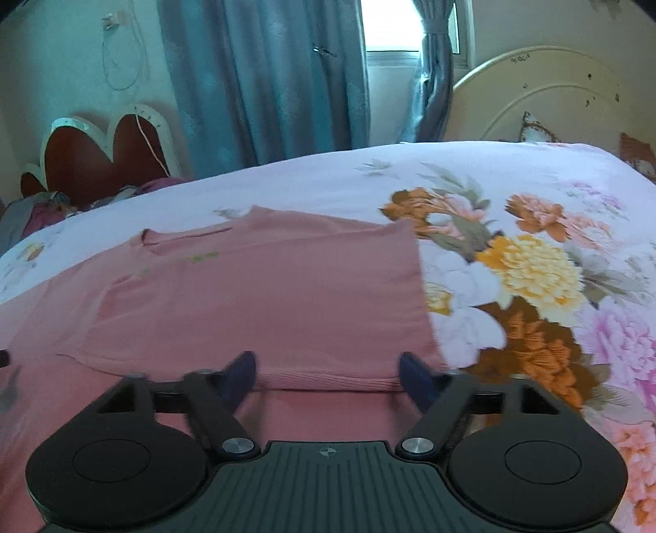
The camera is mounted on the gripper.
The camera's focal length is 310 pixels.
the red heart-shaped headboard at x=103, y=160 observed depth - 118 centimeters.
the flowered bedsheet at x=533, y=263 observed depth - 24 centimeters.
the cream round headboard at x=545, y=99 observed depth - 94 centimeters.
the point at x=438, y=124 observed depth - 106 centimeters.
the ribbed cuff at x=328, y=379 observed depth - 18 centimeters.
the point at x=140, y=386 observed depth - 8 centimeters.
